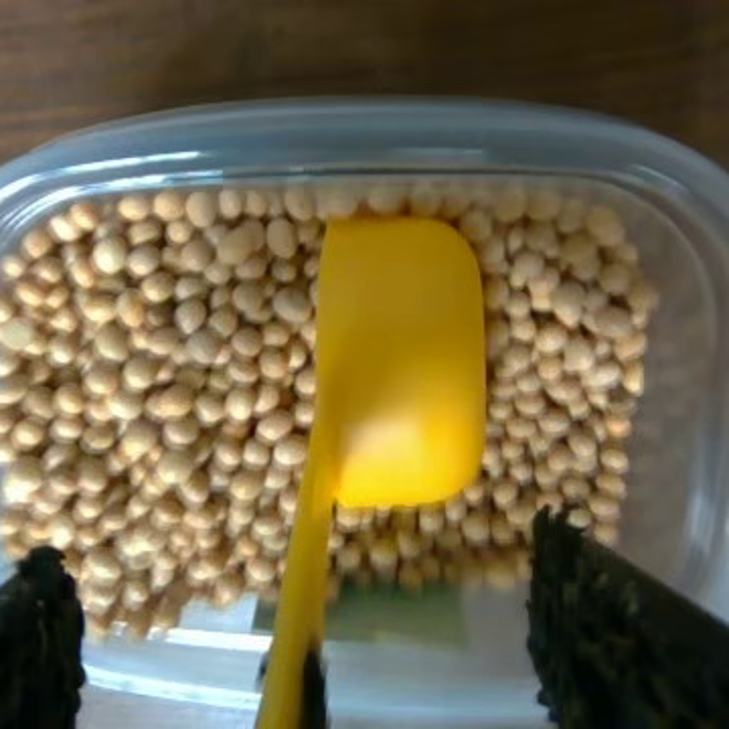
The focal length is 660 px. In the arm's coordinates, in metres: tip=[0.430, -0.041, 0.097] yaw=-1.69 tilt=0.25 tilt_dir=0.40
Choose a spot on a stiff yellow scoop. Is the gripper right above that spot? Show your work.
Stiff yellow scoop: at (397, 436)
Going straight down, the gripper lands at: (310, 479)
Gap right in the image: about 0.017 m
Gap up in the image: about 0.015 m
Image right, in the arm's axes = (cos(yaw), sin(yaw)) = (cos(-1.69), sin(-1.69)) = (-0.119, -0.993)
Image up, in the arm's axes = (-sin(yaw), cos(yaw)) = (0.993, -0.119)
Move = gap right * image right + gap up * image up = 0.017 * (-0.119, -0.993) + 0.015 * (0.993, -0.119) = (0.013, -0.019) m
Goal = tip + move = (0.430, -0.041) + (0.013, -0.019) = (0.443, -0.060) m
Length of the move = sqrt(0.013^2 + (-0.019)^2) = 0.023 m
Lined up (within 0.02 m)? 0.023 >= 0.02, so no
